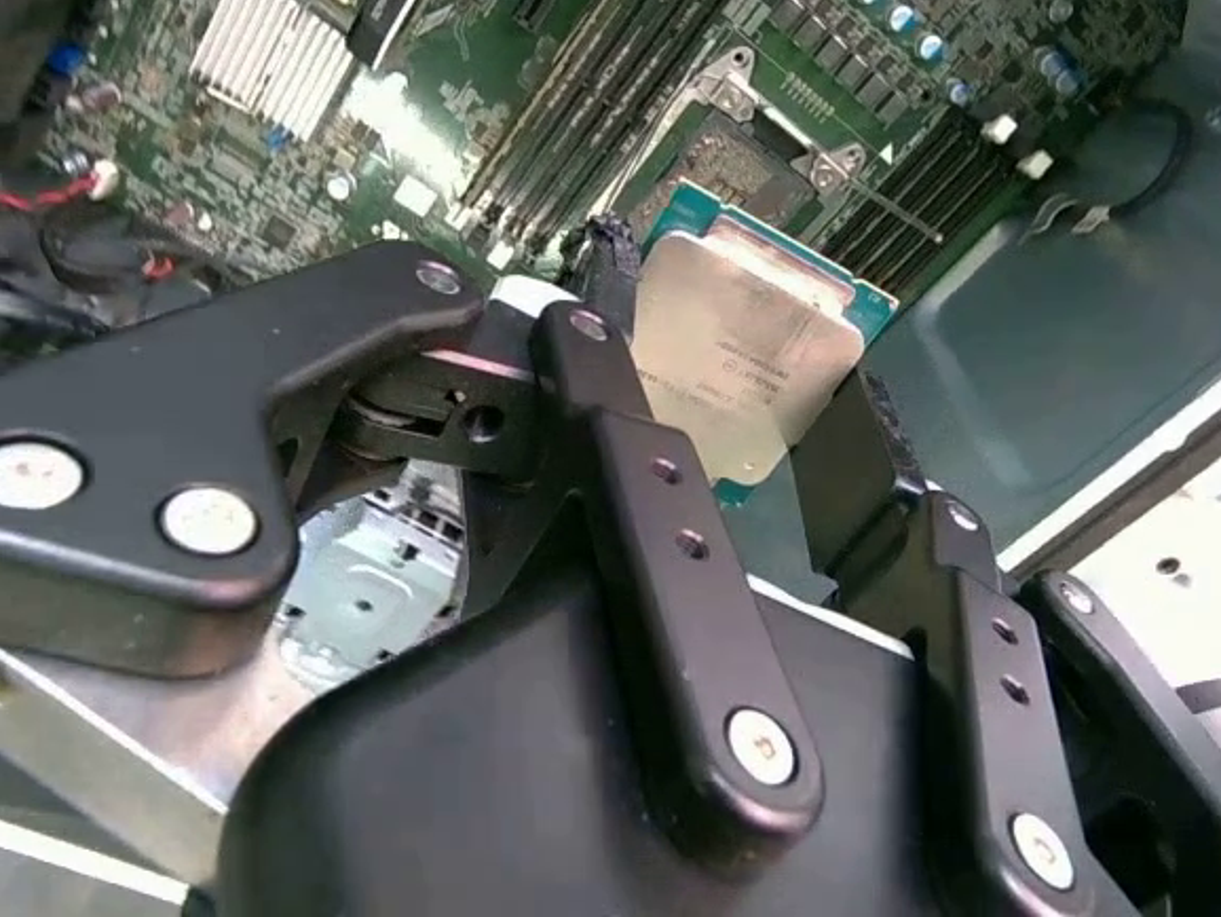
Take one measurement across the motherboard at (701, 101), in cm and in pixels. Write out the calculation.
Actual size ≈ 38.5 cm
Endpoints: (68, 101), (1118, 101)
Size in pixels = 1118 − 68 = 1050 px
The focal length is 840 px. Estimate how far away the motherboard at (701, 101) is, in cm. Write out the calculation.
Depth = focal length × actual size ÷ size in pixels = 840 × 38.5 ÷ 1050 = 30.8 cm
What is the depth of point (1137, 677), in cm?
10.4
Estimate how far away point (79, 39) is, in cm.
28.9
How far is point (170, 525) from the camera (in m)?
0.061
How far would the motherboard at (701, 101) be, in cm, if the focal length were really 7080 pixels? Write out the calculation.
Depth = focal length × actual size ÷ size in pixels = 7080 × 38.5 ÷ 1050 = 259.6 cm
